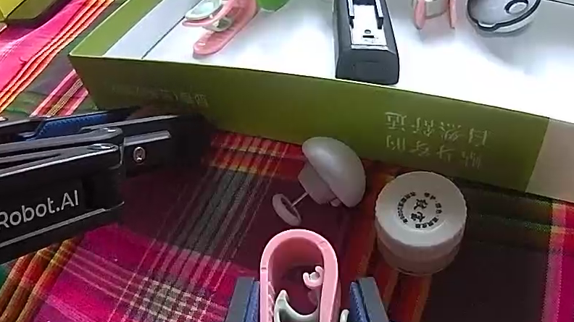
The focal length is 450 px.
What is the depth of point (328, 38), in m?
0.217
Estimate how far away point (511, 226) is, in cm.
13.5
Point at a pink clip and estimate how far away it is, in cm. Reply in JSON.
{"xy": [293, 248], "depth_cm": 12.3}
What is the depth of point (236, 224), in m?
0.156
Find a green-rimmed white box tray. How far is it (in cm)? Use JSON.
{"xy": [527, 124], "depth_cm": 11.8}
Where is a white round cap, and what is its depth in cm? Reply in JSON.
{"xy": [422, 212], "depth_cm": 12.4}
